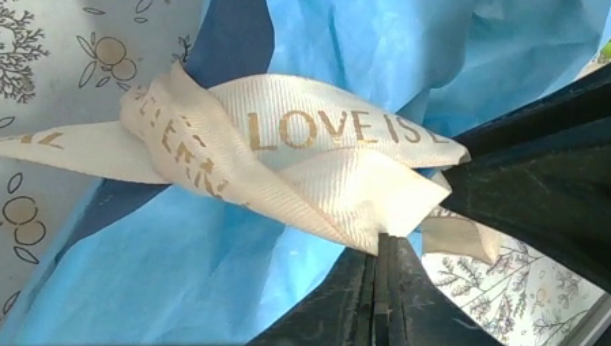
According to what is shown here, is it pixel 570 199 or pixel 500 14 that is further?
pixel 500 14

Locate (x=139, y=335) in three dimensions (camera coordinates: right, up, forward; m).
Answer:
(-0.044, -0.044, 0.167)

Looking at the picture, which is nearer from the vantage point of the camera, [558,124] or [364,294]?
[364,294]

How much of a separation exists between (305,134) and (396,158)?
0.02 metres

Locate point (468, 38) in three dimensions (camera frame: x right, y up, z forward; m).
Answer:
(0.061, 0.050, 0.213)

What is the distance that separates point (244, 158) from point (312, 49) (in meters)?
0.05

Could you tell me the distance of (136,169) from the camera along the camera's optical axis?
150 mm

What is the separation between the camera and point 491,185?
162 millimetres

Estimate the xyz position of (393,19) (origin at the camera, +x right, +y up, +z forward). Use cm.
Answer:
(2.8, 4.8, 18.0)

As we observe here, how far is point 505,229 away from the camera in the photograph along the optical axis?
0.17 meters

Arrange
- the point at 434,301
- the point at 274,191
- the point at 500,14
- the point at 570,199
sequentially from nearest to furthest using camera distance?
the point at 434,301 → the point at 274,191 → the point at 570,199 → the point at 500,14

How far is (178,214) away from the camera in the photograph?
170mm

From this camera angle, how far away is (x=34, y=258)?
206 mm

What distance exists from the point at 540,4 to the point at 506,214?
0.309 ft

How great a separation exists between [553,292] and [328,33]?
28.7 centimetres

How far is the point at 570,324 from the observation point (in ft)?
1.28

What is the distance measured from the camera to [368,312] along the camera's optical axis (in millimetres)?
92

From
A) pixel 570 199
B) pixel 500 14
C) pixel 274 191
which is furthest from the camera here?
pixel 500 14

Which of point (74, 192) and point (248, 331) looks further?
point (74, 192)

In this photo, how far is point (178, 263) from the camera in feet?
0.55

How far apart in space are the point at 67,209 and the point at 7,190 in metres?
0.02

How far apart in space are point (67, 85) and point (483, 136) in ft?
0.46

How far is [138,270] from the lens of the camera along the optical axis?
0.553 feet
